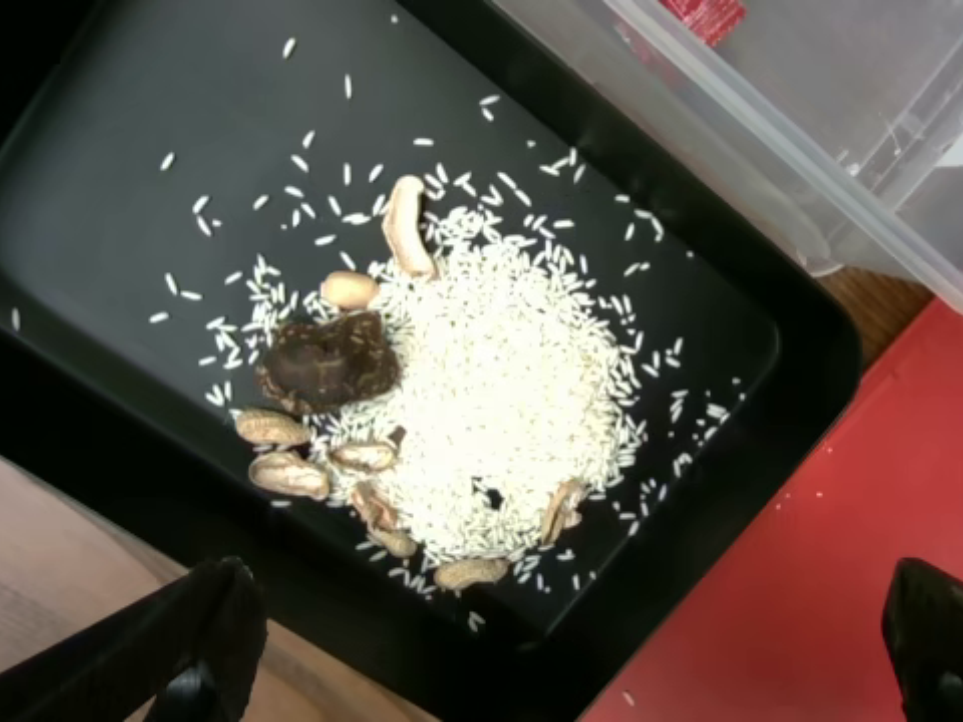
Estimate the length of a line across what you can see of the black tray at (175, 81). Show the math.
True size ≈ 26.2 cm
Opposite edges: (35, 103), (741, 529)
Apparent size = √((741 − 35)² + (529 − 103)²) = 825 px
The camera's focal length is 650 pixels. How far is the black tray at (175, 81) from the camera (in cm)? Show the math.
Depth = focal length × true size / apparent size = 650 × 26.2 / 825 = 20.6 cm
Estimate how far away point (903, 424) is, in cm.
25.1
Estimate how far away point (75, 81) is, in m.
0.201
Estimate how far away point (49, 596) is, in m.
0.238
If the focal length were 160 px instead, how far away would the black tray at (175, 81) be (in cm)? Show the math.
Depth = focal length × true size / apparent size = 160 × 26.2 / 825 = 5.1 cm
